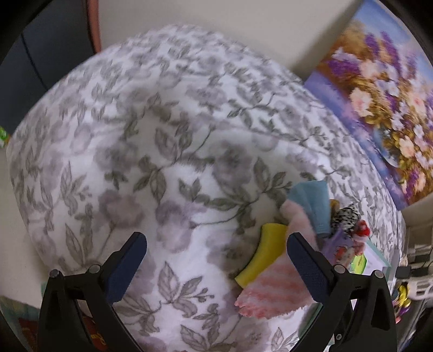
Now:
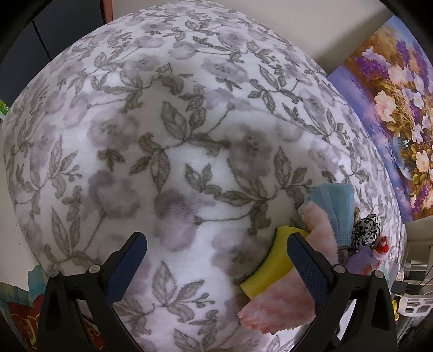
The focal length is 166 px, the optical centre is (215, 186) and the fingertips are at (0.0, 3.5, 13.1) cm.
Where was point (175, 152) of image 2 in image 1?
[169, 170]
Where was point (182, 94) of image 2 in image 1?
[170, 121]
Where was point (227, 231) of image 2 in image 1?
[218, 232]
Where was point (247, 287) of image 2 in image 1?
[240, 278]
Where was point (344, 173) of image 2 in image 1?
[324, 172]
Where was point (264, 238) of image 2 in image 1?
[251, 236]
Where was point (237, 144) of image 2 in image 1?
[220, 159]
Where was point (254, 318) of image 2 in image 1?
[247, 303]
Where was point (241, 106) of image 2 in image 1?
[221, 126]
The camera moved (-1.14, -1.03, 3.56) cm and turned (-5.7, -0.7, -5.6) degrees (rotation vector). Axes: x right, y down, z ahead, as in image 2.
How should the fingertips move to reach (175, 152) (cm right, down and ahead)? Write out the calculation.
Match in image 1: (169, 170)
Lens distortion: small
Corrected for the turn = (169, 170) rotated by (5.7, 0.7, 5.6) degrees = (173, 149)
Shift in y = 149 - 152 = -3 px, too small to triangulate
Depth by eye ≈ 17.1 cm
Right of the camera ≈ -4.3 cm
Down from the camera ≈ -3.6 cm
From the fingertips = (right, down, depth) - fingertips = (-4.3, -3.6, 17.1) - (0.0, 3.5, 13.1) = (-4.3, -7.1, 4.0) cm
Would closing now pinch that exact spot? no
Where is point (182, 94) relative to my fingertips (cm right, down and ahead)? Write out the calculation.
Match in image 1: (170, 121)
Lens distortion: too large to triangulate
Depth by eye ≈ 18.3 cm
Right of the camera ≈ -4.2 cm
Down from the camera ≈ -11.4 cm
From the fingertips = (right, down, depth) - fingertips = (-4.2, -11.4, 18.3) - (0.0, 3.5, 13.1) = (-4.2, -14.9, 5.2) cm
Would closing now pinch that exact spot? no
